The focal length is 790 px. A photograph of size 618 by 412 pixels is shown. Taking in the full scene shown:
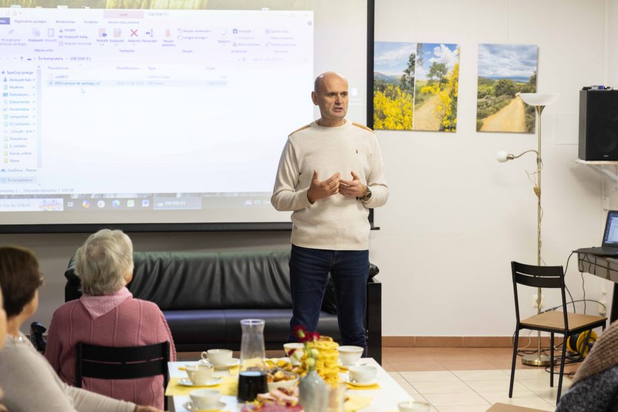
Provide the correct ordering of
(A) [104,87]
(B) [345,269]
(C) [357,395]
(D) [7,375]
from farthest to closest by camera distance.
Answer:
(A) [104,87]
(B) [345,269]
(C) [357,395]
(D) [7,375]

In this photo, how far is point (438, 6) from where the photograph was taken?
5845mm

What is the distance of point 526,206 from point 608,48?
1343 mm

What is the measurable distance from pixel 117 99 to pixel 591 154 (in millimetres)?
3317

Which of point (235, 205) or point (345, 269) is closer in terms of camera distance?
point (345, 269)

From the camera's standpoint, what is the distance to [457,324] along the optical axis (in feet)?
19.8

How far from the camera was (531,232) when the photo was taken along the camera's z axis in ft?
19.7

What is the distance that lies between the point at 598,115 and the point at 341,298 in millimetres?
2801

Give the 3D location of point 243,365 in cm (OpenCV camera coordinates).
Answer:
(-19, 46, 230)

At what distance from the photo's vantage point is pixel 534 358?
18.5 feet

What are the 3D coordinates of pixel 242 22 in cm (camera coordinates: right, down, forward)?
(-46, -127, 546)

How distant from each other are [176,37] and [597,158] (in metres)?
3.05

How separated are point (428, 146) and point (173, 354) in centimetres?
346

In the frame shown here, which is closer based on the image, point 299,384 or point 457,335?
point 299,384

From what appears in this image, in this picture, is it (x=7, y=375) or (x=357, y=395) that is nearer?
(x=7, y=375)

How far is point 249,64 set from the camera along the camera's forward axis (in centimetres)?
549

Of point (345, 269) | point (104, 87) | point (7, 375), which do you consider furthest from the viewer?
point (104, 87)

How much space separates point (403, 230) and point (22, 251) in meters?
4.15

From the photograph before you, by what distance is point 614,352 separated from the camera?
212 centimetres

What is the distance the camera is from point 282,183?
147 inches

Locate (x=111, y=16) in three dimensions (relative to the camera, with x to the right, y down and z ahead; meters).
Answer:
(-1.33, -1.28, 5.35)

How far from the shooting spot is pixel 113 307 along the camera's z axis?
8.88 feet

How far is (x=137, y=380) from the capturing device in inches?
107
